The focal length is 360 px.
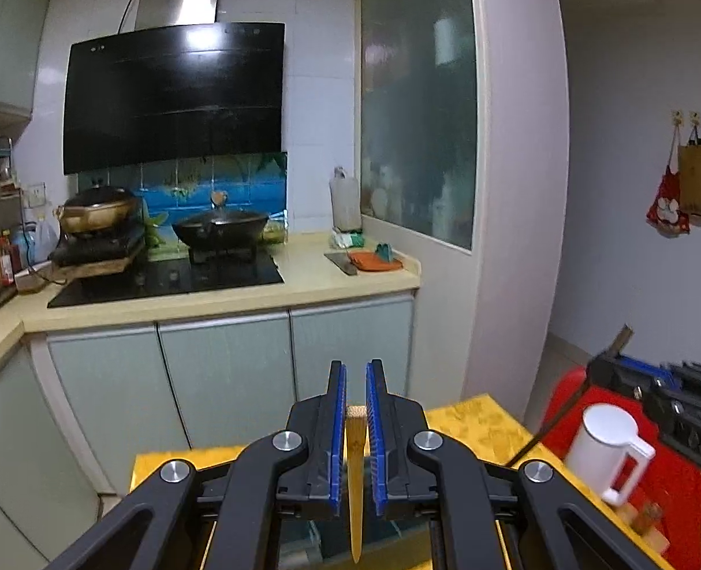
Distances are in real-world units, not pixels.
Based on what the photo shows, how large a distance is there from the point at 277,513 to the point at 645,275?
6.952ft

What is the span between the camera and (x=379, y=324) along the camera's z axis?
106.4 cm

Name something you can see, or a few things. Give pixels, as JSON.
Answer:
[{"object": "pale wooden chopstick", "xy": [354, 480]}]

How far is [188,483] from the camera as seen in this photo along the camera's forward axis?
6.1 cm

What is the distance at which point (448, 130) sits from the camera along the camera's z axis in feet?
2.739

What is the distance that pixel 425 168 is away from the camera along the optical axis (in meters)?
0.977

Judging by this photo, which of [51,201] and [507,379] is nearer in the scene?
[507,379]

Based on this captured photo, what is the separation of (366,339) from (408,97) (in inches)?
30.20

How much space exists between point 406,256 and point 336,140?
0.628 meters

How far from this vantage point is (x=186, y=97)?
3.396 feet

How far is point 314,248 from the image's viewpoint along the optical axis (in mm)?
1397

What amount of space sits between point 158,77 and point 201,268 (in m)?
0.719

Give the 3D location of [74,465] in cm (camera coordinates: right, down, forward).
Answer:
(-93.0, 60.7, 81.1)

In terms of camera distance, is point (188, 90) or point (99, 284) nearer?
point (99, 284)

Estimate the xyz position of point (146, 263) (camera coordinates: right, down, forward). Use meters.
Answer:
(-0.716, -0.076, 1.109)

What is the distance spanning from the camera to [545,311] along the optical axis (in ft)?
3.050

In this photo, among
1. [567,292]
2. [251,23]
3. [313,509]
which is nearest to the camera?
[313,509]

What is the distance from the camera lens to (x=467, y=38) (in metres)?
0.682
